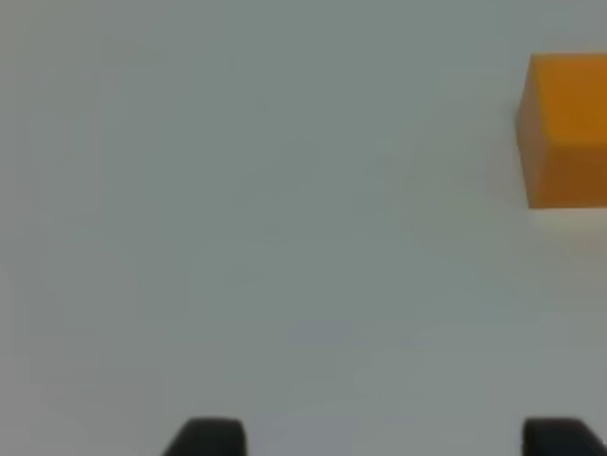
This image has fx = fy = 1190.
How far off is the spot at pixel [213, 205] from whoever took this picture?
about 39.5 cm
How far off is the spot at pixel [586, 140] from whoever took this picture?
about 36.8 cm
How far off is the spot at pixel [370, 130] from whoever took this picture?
about 41.4 cm
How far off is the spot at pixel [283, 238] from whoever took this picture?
about 38.7 cm
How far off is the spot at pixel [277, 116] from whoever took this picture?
about 41.8 cm
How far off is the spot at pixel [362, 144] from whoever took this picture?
about 41.1 cm
